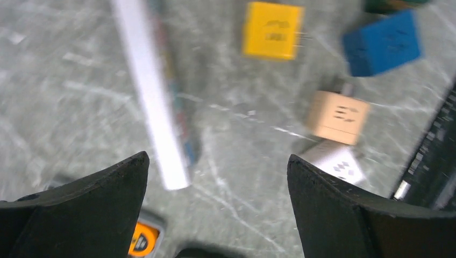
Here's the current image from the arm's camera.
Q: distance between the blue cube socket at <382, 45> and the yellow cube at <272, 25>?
0.129 m.
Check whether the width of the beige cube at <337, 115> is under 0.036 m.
Nope.
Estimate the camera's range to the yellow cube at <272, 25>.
0.265 m.
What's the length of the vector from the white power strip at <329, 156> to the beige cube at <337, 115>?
0.054 m.
